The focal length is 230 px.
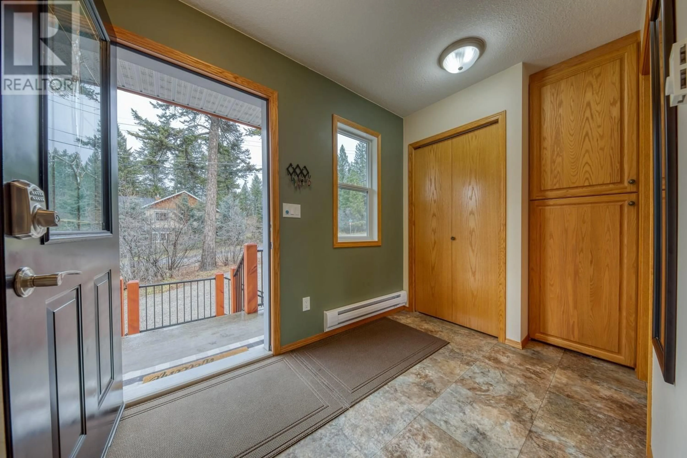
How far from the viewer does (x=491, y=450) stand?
107 centimetres

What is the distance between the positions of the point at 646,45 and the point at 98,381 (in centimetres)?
320

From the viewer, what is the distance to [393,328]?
2.35 meters

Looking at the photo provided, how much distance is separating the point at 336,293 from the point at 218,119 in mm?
2711

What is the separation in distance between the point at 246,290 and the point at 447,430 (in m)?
3.01

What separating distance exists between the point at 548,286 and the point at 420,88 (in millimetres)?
2173

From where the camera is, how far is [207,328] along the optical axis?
2.87 meters

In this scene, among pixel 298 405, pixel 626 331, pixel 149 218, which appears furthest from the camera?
pixel 149 218

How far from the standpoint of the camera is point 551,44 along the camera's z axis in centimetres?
174

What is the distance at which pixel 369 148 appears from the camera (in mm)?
2738

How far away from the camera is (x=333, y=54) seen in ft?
6.20

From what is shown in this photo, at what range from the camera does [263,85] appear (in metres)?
1.80

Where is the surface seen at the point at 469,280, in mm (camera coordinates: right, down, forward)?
(1284, 530, 2354)

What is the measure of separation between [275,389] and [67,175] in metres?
1.49

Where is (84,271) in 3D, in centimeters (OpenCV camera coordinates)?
(-99, 16, 88)

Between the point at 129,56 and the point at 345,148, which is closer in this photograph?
the point at 129,56

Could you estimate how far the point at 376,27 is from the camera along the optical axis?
1615 mm

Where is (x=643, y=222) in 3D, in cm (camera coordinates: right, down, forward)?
(193, -4, 148)

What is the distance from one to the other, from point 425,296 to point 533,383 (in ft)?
4.18

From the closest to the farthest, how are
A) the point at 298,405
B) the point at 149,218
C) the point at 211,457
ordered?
the point at 211,457
the point at 298,405
the point at 149,218

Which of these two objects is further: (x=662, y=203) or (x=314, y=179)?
(x=314, y=179)

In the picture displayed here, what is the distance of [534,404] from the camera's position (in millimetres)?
1344

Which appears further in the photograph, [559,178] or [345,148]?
[345,148]
